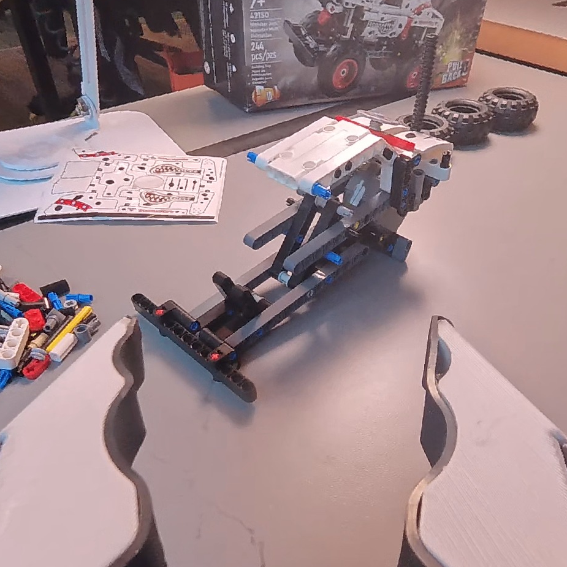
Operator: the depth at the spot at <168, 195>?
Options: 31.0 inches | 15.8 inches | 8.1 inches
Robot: 15.8 inches
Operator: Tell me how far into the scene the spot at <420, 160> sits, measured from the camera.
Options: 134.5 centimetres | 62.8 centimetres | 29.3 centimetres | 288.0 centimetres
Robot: 29.3 centimetres
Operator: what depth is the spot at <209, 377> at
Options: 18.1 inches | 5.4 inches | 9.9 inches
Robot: 9.9 inches
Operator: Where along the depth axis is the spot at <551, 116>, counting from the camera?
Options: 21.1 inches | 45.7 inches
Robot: 21.1 inches
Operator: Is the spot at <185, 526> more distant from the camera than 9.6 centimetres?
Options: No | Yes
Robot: Yes
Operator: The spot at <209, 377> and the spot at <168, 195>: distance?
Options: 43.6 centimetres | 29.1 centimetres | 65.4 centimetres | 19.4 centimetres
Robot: 19.4 centimetres
